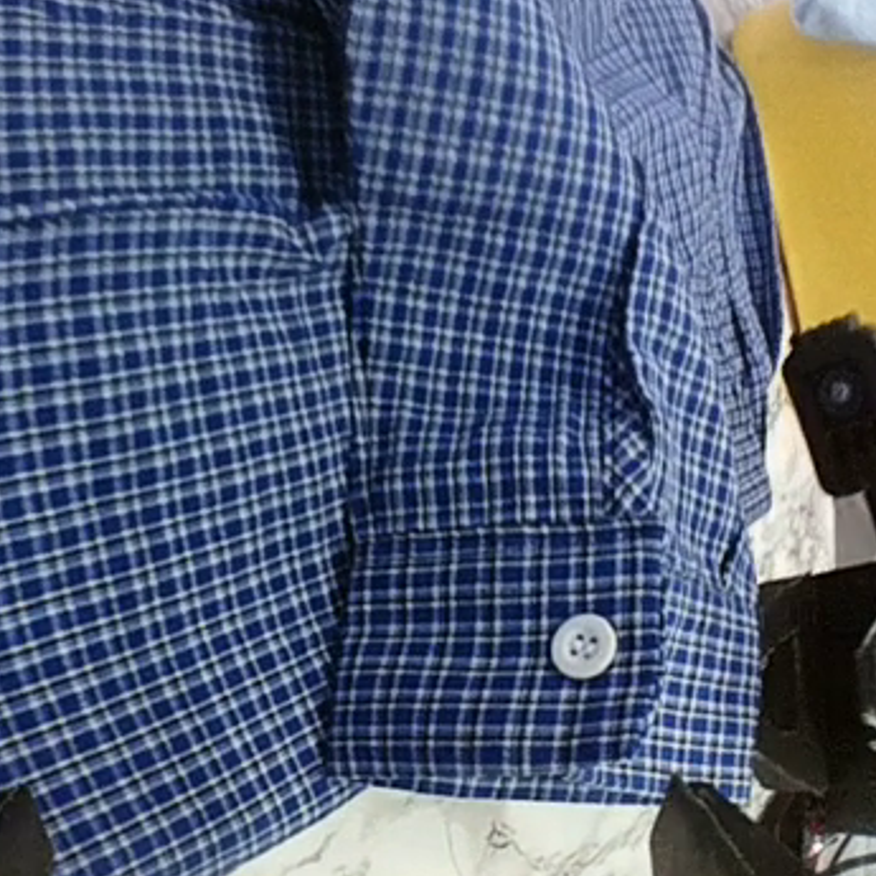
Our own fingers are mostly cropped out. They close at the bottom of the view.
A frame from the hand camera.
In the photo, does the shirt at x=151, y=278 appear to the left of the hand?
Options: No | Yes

Yes

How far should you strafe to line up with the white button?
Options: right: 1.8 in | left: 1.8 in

right: 1.8 in

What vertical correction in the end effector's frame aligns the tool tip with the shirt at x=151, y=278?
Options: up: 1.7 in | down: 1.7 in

up: 1.7 in

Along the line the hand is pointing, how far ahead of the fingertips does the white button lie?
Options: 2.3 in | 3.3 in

2.3 in

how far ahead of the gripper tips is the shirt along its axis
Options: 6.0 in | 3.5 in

3.5 in

